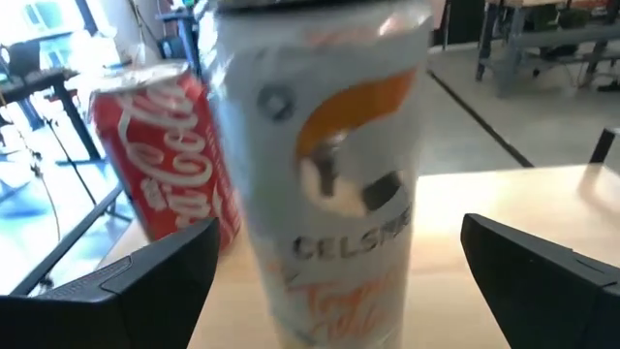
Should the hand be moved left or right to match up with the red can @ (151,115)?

Easy: left.

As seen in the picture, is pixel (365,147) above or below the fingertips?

Pixel (365,147) appears above the fingertips in the picture.

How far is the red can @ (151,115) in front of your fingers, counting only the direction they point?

Estimated 0.062 m.

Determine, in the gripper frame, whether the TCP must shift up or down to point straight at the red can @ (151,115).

The gripper should go up.

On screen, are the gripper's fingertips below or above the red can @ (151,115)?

In the image, the gripper's fingertips are below the red can @ (151,115).

